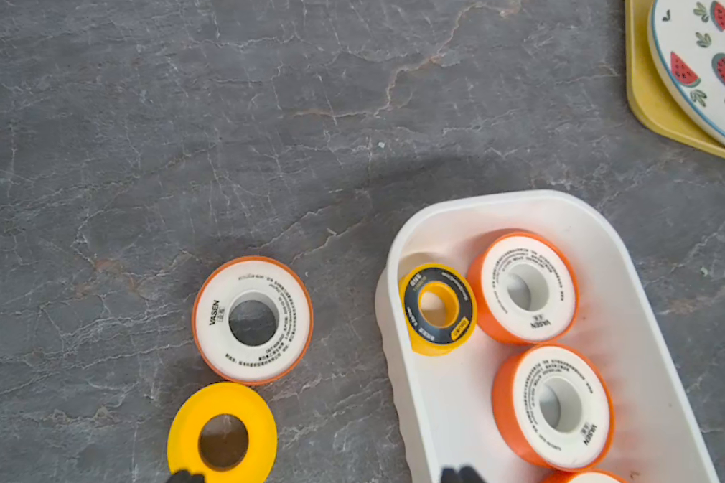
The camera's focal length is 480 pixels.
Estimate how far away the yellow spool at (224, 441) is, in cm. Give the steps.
Actual size ≈ 5.7 cm
Opposite edges: (183, 405), (266, 478)
Apparent size = √((266 − 183)² + (478 − 405)²) = 111 px
Depth = focal length × actual size / apparent size = 480 × 5.7 / 111 = 24.6 cm
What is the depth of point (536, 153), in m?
0.401
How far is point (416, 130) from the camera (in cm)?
38.5
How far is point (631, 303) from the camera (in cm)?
31.0
